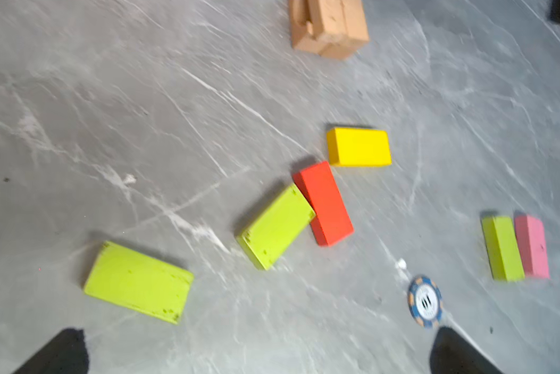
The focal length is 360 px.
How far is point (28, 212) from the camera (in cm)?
21.9
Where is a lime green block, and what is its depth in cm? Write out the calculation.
Pixel: (131, 279)
Edge pixels: (92, 266), (186, 297)
Size in the image = sqrt((186 - 92)^2 + (297 - 266)^2) = 99 px
Actual size: about 6.0 cm
Depth = focal length * actual size / size in the image = 360 * 6.0 / 99 = 21.8 cm
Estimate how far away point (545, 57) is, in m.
0.544
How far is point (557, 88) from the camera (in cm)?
53.6
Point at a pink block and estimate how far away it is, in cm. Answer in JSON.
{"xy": [528, 226], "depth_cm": 39.8}
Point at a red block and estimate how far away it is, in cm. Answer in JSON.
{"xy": [316, 182], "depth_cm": 29.5}
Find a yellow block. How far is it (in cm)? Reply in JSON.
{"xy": [358, 146], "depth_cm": 32.3}
